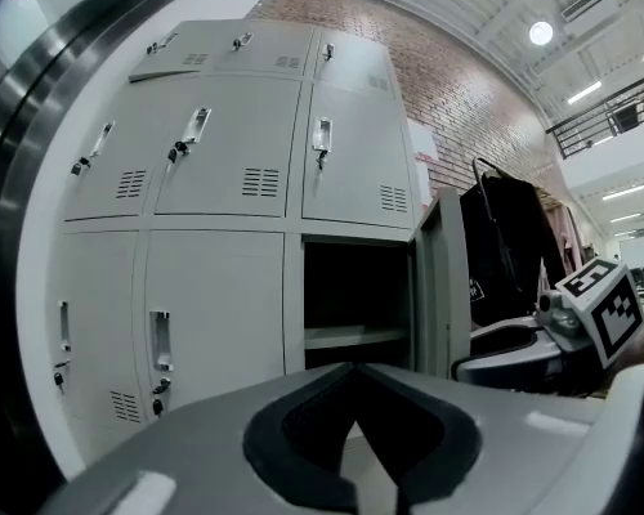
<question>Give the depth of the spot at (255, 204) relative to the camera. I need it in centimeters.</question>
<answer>About 36.5 centimeters.</answer>
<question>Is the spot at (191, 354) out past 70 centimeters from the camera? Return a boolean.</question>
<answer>False</answer>
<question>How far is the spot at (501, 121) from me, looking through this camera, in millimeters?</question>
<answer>About 1399 millimeters.</answer>
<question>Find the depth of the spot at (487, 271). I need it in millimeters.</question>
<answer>About 641 millimeters.</answer>
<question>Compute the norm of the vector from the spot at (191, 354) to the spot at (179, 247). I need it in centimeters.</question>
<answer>About 19.1 centimeters.</answer>
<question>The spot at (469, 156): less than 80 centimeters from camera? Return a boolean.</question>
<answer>False</answer>
